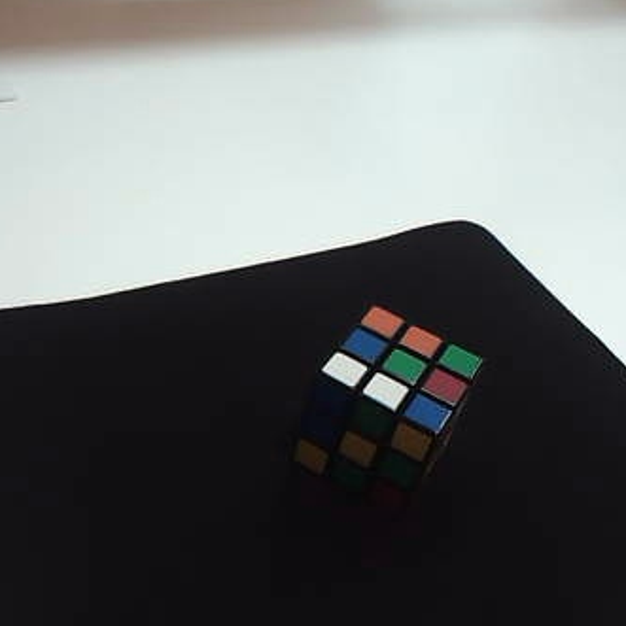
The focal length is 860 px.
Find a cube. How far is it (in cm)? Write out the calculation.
Position in the image: (390, 392)
Edge pixels: (343, 486), (421, 328)
Apparent size = sqrt((421 - 343)**2 + (486 - 328)**2) = 176 px
Actual size ~ 7.8 cm
Distance = focal length * actual size / apparent size = 860 * 7.8 / 176 = 38.1 cm
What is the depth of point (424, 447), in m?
0.35
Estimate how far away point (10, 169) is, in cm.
50.1
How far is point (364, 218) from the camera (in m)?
0.54
